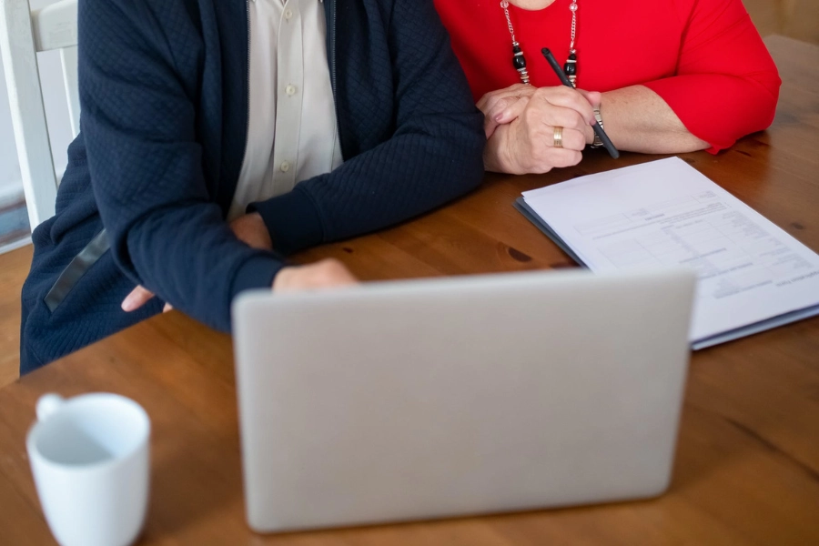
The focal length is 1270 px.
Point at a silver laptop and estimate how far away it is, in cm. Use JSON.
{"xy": [459, 394], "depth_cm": 85.0}
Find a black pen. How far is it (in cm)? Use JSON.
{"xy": [569, 85], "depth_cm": 130.7}
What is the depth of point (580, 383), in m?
0.86
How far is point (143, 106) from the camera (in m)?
1.06
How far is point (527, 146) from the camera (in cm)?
125.9
